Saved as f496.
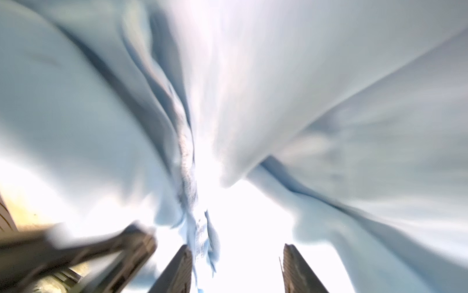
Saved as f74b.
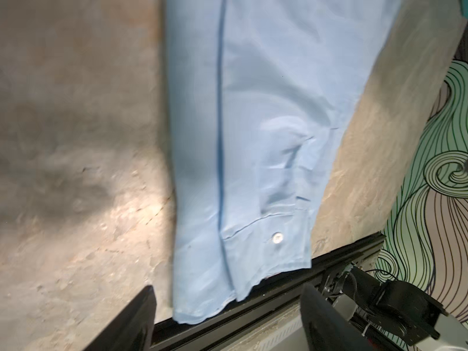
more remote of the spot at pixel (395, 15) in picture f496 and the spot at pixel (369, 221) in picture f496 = the spot at pixel (369, 221) in picture f496
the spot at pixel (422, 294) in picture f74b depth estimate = 0.362 m
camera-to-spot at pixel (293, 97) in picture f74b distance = 0.158 m
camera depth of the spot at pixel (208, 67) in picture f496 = 0.094 m
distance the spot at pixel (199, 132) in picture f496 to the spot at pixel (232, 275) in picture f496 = 0.116 m
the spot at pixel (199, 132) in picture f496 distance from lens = 0.117 m
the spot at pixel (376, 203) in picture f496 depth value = 0.096 m
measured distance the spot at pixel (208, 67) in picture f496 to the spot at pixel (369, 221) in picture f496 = 0.111 m
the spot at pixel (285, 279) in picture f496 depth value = 0.097 m
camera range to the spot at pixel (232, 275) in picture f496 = 0.161 m
